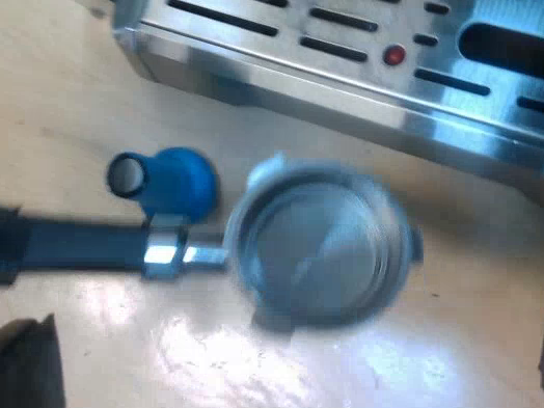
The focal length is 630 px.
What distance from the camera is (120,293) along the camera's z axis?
404 mm

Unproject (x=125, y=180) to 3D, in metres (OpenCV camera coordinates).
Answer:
(-0.076, -0.012, 0.332)

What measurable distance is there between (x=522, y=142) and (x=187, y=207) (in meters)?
0.19

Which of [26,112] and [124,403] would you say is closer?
[124,403]

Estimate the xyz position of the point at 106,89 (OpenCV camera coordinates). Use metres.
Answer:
(-0.108, -0.075, 0.418)

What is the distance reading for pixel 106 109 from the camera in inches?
16.43

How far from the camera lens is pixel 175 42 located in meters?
0.34

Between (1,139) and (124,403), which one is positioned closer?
(124,403)

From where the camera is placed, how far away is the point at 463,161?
31.5 centimetres

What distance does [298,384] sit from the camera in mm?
367

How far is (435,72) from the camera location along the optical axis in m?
0.30

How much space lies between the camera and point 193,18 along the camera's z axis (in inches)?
13.34

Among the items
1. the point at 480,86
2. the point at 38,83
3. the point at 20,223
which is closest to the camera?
the point at 20,223

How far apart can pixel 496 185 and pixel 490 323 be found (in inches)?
2.93

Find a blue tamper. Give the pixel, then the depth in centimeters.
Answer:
(175, 179), 35.7 centimeters

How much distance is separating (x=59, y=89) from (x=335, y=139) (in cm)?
19.2

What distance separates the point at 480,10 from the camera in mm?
297

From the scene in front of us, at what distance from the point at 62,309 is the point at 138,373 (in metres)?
0.07
